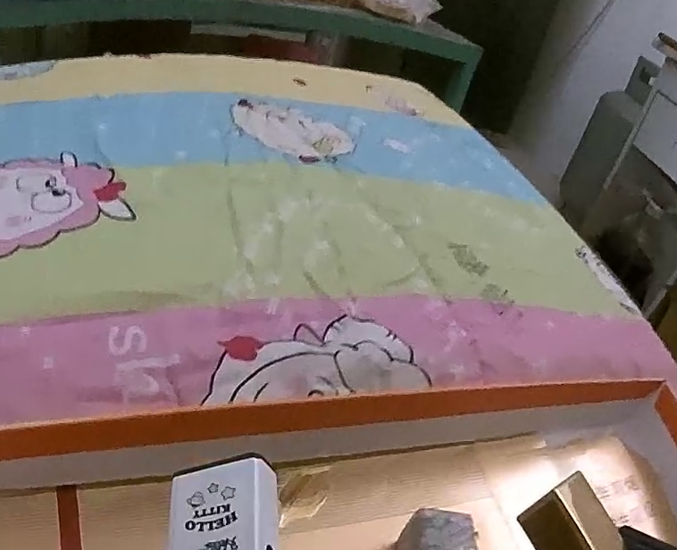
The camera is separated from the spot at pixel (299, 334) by 22.5 centimeters.
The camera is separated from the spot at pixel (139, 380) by 18.4 centimeters.
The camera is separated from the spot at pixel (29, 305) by 19.9 centimeters.
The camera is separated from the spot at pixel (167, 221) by 26.6 centimeters.
